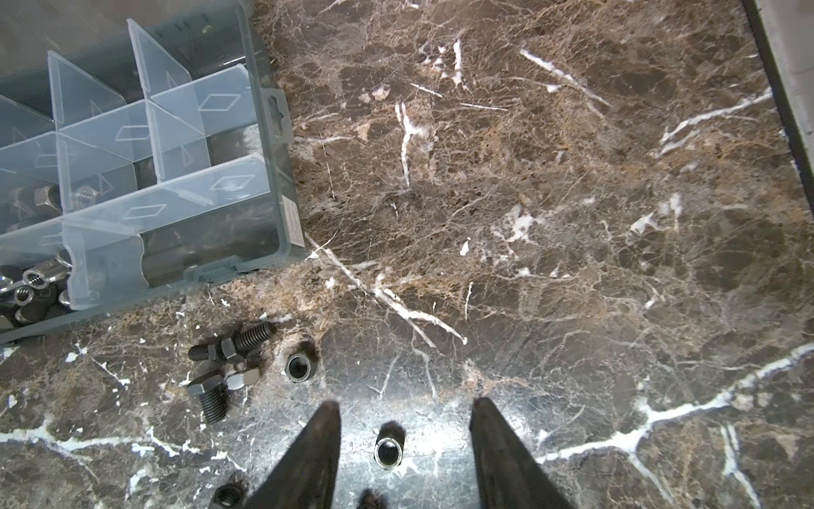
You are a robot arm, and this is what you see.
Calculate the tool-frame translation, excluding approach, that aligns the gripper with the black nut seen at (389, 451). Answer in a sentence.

To center the black nut seen at (389, 451) on the tool axis, the gripper moves 13 mm to the left and 128 mm down.

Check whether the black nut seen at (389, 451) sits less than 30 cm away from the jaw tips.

Yes

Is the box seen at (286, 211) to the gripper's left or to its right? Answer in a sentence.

Relative to my fingers, the box seen at (286, 211) is on my left.

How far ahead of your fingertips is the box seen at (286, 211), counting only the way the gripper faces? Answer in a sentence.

The fingertips would draw even with the box seen at (286, 211) after a forward move of 132 mm.

